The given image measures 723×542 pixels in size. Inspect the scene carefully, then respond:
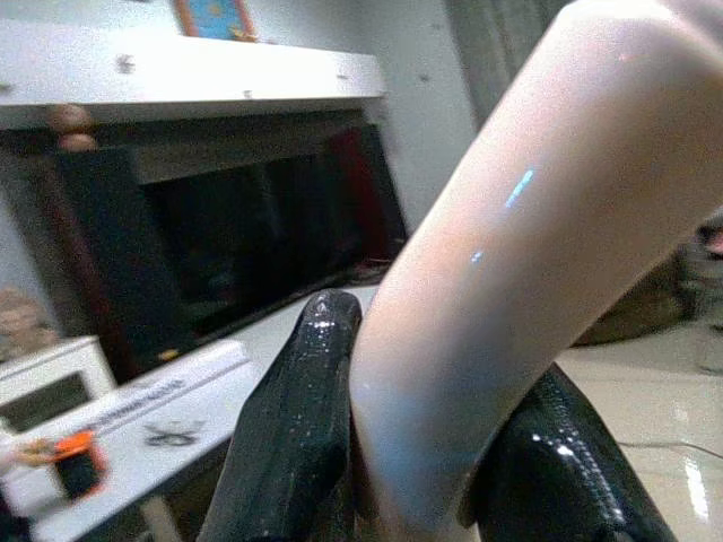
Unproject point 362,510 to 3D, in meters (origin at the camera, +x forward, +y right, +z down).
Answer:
(0.066, 0.000, 0.035)

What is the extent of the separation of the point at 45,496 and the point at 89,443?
101 mm

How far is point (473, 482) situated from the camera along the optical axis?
0.208 feet

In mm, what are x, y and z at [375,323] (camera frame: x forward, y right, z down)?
(64, 2, 8)

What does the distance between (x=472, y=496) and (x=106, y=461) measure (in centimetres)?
104.3

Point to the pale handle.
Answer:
(496, 272)

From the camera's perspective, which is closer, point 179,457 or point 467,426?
point 467,426

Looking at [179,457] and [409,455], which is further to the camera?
[179,457]

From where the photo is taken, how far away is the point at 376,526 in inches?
2.64

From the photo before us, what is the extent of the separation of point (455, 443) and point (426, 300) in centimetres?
1.9

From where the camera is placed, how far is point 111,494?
0.81 meters

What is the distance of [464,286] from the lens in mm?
56

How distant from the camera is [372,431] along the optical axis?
6.2cm

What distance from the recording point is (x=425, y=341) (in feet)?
0.19

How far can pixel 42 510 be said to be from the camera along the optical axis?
795 mm

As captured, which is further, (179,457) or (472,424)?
(179,457)

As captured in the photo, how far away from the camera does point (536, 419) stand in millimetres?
57
